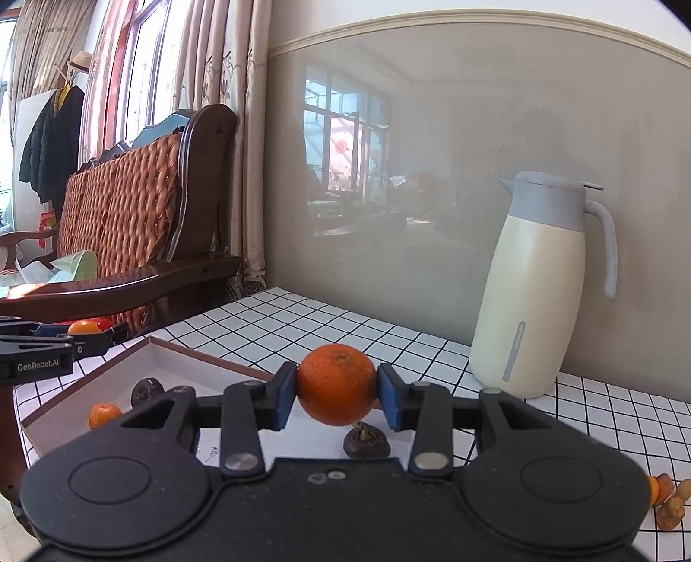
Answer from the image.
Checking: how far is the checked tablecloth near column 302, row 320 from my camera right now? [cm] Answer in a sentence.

The depth is 54.9 centimeters.

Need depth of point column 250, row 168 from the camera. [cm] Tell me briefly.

64.4 centimeters.

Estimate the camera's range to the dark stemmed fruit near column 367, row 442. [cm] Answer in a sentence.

The camera is 26.3 centimeters from the dark stemmed fruit near column 367, row 442.

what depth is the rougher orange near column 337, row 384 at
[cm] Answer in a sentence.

The rougher orange near column 337, row 384 sits about 12.4 centimeters away.

